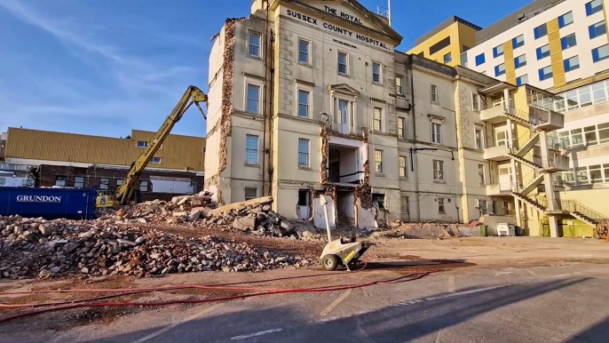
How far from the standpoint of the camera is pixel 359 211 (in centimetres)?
2648

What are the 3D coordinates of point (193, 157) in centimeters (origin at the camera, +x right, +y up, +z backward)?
(-1603, 200, -5228)

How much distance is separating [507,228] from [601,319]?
93.4 ft

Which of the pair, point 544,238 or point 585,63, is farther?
point 585,63

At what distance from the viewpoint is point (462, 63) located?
5628cm

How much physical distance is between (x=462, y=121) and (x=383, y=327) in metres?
32.9

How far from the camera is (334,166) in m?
31.3

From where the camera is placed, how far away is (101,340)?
16.1 ft

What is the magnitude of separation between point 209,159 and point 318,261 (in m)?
16.1

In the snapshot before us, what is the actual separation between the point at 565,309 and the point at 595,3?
4771 centimetres

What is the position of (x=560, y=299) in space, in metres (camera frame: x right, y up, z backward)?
(5.36, -2.67, -7.55)

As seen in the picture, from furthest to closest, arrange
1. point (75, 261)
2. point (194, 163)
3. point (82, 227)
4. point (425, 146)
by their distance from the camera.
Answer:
point (194, 163), point (425, 146), point (82, 227), point (75, 261)

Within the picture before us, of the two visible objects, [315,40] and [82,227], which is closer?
[82,227]

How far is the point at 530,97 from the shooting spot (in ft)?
113

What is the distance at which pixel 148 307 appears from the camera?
655cm

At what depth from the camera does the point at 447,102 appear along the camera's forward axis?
34406 millimetres

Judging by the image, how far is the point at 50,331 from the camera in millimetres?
5277

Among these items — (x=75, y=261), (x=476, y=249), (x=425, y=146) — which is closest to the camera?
(x=75, y=261)

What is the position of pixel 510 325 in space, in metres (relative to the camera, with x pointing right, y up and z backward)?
(3.25, -2.42, -5.68)

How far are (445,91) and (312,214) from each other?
1933 cm

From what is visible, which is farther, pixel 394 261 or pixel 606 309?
pixel 394 261

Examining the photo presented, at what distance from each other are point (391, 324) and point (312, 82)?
22514 mm

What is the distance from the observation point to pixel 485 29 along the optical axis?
189 ft
